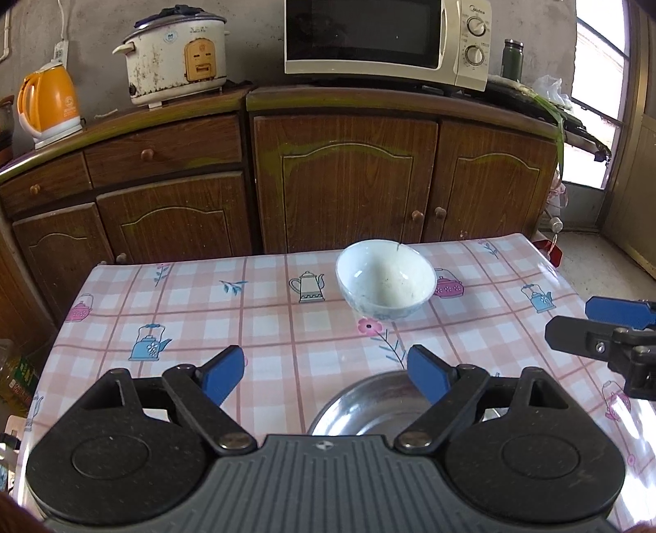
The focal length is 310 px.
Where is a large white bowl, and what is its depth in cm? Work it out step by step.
Pixel: (386, 280)
Edge pixels: (338, 280), (436, 280)
Apparent span = 436 - 338 = 98 px
Physical span: about 10.9 cm
Distance = focal length * physical span / apparent span = 310 * 10.9 / 98 = 34.5 cm
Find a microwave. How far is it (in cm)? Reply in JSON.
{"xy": [429, 41], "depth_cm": 41.3}
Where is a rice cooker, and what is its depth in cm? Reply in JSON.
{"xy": [174, 52], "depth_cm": 42.0}
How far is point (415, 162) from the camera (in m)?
0.508
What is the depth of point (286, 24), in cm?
38.5
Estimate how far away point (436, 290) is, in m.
0.387
